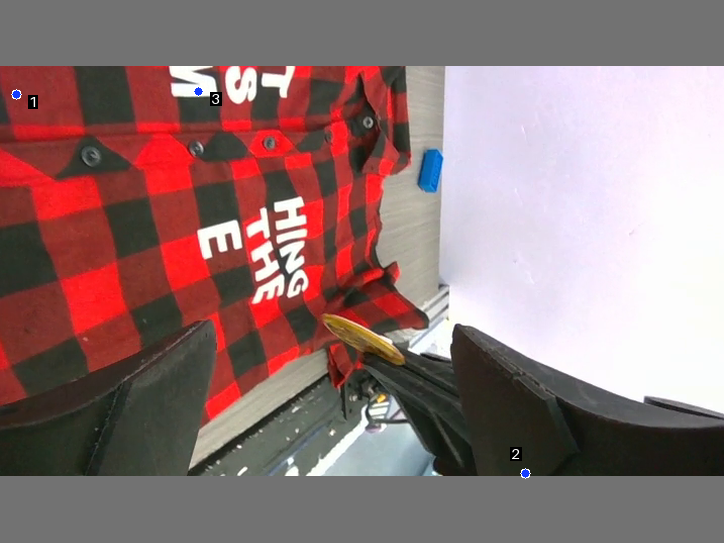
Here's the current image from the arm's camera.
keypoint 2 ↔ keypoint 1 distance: 11.9 in
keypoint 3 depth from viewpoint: 13.1 in
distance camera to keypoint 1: 9.2 in
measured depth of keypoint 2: 3.6 in
